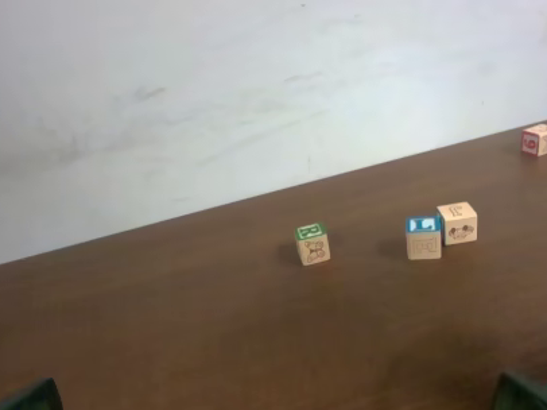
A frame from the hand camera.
Is the gripper located left or right of the blue-faced cube located at (421, 227) in the camera view?
1: right
2: left
Answer:
2
The yellow-faced cube located at (457, 213) fixed: must the gripper move left to align with it?
1: Yes
2: No
Answer:
2
Can you tell me whether moving the gripper 50 cm forward would leave its fingertips short of the blue-faced cube located at (421, 227)?
1: No
2: Yes
Answer:
1
